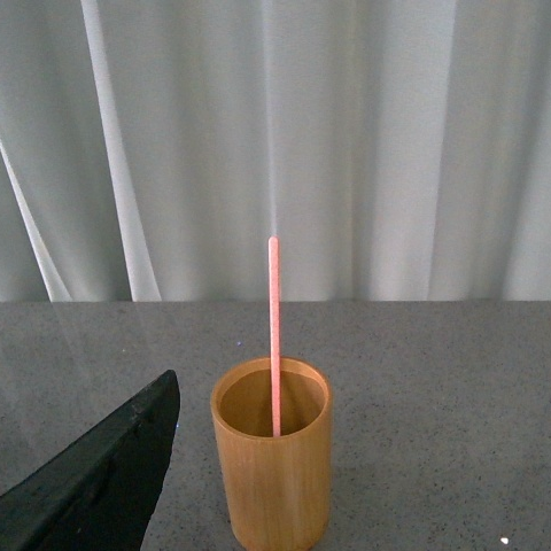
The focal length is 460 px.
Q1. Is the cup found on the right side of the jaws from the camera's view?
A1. no

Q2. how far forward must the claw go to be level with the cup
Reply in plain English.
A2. Approximately 0.115 m.

